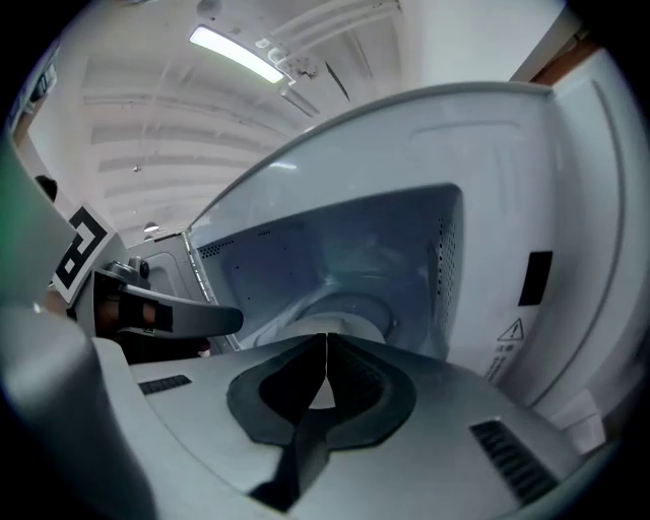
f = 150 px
distance camera pixel (x=393, y=299) Answer: Roughly 0.268 m
Pixel (x=376, y=312): more than 0.2 m from the lens or not? Answer: Yep
What is the depth value of pixel (x=237, y=343)? Answer: Roughly 0.229 m
How distant is pixel (x=199, y=275) from pixel (x=237, y=343)? Answer: Roughly 0.136 m
what is distance of pixel (x=199, y=275) to the camera Answer: Roughly 0.192 m
Which is closer: pixel (x=236, y=209), pixel (x=390, y=146)? Answer: Pixel (x=390, y=146)
